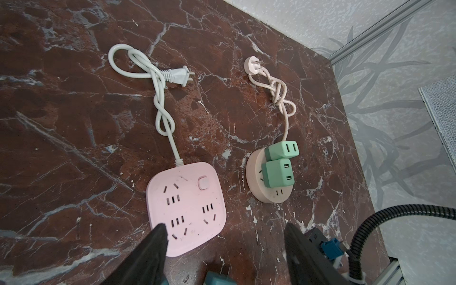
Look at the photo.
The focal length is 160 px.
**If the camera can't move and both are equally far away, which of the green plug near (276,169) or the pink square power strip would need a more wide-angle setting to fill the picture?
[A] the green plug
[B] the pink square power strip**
[B]

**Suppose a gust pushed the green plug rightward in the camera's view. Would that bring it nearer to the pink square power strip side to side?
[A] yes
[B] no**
[B]

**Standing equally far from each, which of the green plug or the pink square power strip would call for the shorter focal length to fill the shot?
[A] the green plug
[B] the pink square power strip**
[B]

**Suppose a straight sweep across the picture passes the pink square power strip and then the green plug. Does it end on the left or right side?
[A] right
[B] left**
[A]

